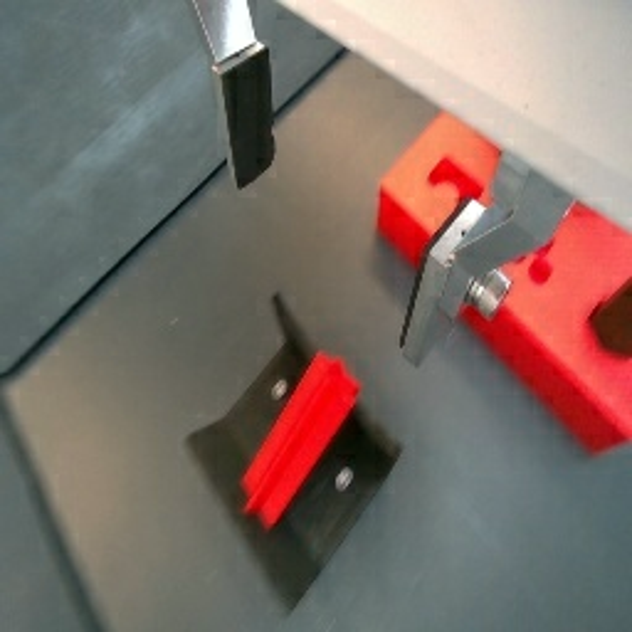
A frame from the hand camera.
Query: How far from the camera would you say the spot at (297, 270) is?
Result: 371 millimetres
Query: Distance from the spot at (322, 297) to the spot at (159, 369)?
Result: 157 millimetres
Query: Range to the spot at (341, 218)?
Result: 385 millimetres
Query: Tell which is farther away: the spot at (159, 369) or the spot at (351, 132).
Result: the spot at (351, 132)
